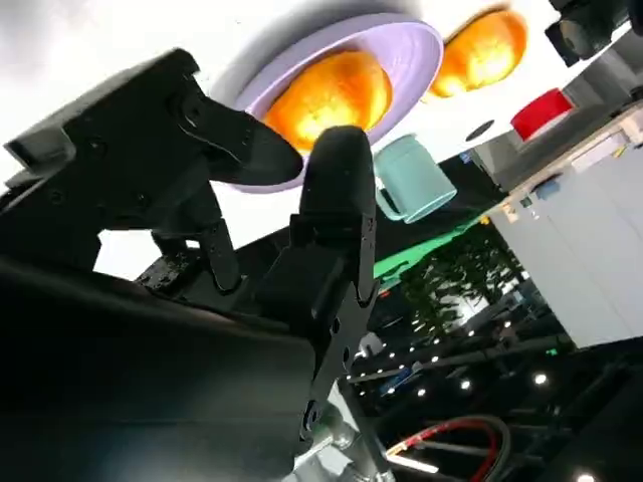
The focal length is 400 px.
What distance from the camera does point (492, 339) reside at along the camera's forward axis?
14.944 feet

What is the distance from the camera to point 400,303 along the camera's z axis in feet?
13.675

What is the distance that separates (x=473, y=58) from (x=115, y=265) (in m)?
0.404

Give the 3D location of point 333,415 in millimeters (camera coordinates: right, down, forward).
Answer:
(39, 611, 1402)

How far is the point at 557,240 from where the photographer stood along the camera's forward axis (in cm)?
235.0

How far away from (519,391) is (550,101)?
4553mm

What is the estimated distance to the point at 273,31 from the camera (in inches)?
8.92

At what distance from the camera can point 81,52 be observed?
0.582 ft

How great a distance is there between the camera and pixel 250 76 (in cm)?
25.2

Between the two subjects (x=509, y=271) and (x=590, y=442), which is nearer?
(x=590, y=442)

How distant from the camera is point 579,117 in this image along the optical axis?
5.659 ft

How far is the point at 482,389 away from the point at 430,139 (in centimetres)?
472.2

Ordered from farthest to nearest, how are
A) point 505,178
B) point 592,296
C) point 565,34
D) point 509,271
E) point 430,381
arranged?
1. point 430,381
2. point 509,271
3. point 592,296
4. point 505,178
5. point 565,34

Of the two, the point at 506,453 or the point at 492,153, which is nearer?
the point at 492,153

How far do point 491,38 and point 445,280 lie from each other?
4015 millimetres

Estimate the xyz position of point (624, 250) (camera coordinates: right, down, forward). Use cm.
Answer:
(161.1, 3.2, 207.7)

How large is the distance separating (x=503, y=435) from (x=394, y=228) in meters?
3.572

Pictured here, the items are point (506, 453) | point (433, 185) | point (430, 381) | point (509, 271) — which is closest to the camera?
point (433, 185)

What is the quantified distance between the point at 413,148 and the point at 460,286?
396.4 centimetres

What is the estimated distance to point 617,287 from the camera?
7.230 feet

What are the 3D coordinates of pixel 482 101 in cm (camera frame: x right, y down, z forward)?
(22.4, -19.9, 54.6)

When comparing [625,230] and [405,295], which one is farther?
[405,295]

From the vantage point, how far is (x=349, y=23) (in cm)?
23.0
